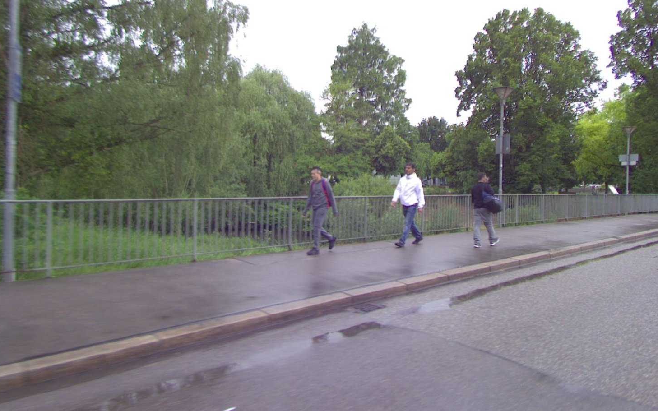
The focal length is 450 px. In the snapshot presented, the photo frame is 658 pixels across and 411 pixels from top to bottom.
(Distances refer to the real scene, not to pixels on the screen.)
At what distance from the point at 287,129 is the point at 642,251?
52.9 m

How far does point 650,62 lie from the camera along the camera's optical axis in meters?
41.0

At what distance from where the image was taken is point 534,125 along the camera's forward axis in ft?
148

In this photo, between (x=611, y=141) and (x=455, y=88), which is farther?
(x=611, y=141)

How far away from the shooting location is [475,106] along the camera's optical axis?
47119 millimetres

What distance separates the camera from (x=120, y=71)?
57.2 ft

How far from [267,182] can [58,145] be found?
42.6 metres

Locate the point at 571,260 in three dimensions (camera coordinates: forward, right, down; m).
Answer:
(8.70, 4.70, 1.03)

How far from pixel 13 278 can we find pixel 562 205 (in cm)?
2178

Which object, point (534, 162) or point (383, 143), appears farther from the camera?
point (383, 143)

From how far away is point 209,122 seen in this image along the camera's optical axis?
21.6 metres

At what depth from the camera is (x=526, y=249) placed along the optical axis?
9.25 m

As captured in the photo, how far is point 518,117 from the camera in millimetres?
45190

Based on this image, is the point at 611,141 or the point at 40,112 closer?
the point at 40,112

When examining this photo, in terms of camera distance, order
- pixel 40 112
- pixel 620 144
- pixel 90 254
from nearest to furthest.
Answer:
pixel 40 112 < pixel 90 254 < pixel 620 144

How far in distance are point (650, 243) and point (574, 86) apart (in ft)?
153

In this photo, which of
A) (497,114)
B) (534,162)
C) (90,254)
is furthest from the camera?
(497,114)

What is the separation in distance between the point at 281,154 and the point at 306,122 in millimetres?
5849

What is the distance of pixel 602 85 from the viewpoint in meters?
48.1

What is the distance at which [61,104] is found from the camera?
17.5m

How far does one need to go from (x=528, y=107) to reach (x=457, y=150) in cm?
1084

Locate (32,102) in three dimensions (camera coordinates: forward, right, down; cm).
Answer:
(1772, -1174, -393)

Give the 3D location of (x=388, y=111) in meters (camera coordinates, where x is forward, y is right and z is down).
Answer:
(76.56, 10.23, -15.67)
